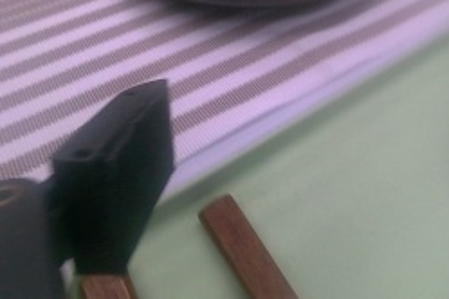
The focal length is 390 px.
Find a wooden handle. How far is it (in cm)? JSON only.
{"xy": [222, 218], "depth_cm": 15.6}
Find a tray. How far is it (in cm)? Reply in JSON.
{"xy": [388, 236], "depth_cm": 16.2}
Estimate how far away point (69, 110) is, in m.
0.20
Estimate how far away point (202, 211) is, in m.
0.16
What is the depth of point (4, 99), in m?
0.21
